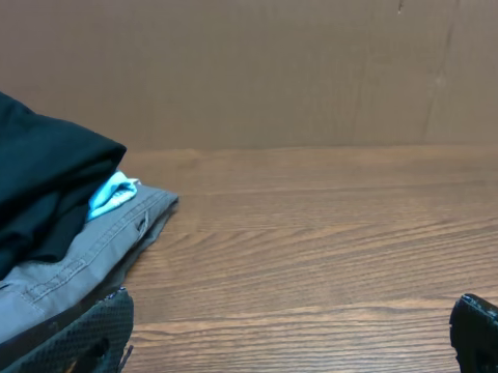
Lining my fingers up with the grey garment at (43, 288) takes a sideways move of 0.17 m left.
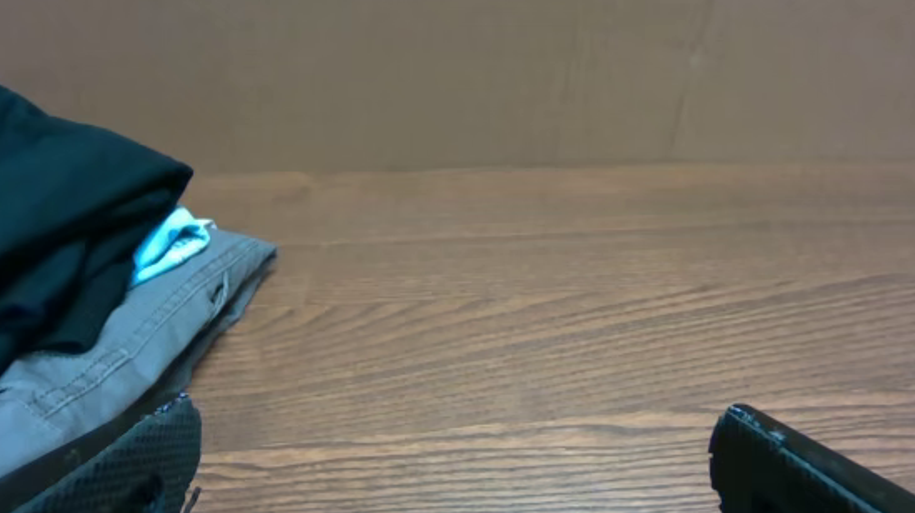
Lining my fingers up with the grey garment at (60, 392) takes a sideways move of 0.17 m left.
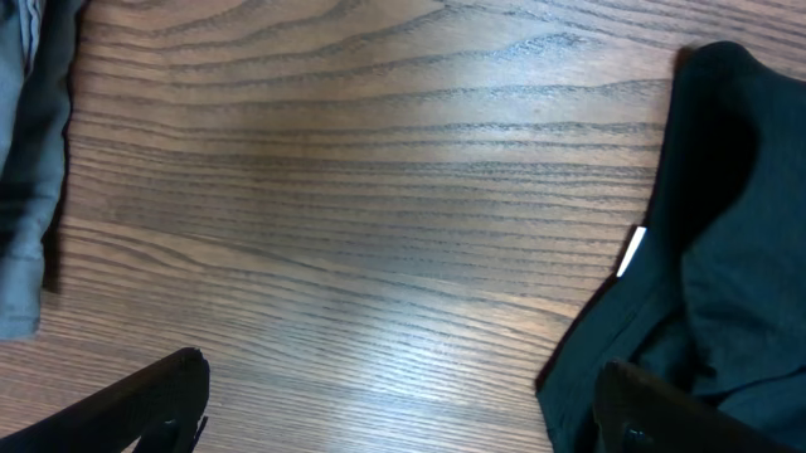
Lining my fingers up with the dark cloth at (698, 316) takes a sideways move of 0.15 m right.
